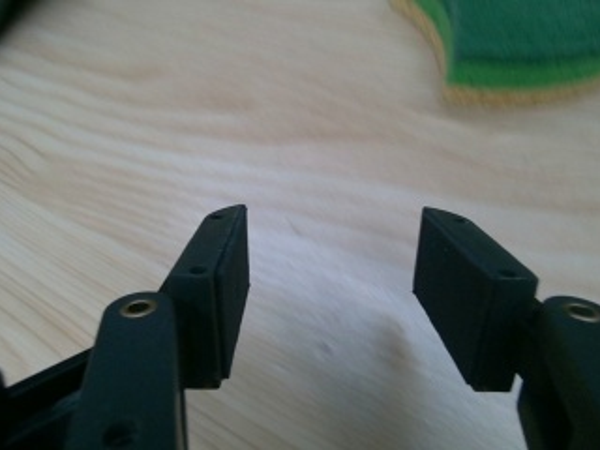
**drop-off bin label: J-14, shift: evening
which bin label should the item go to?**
it should go to the bin labeled J-14.

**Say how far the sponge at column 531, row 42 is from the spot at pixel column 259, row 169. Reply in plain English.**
It's about 113 mm.

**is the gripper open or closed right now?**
the gripper is open.

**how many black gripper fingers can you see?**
two

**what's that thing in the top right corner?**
a green, sponge-like pad with a yellowish edge

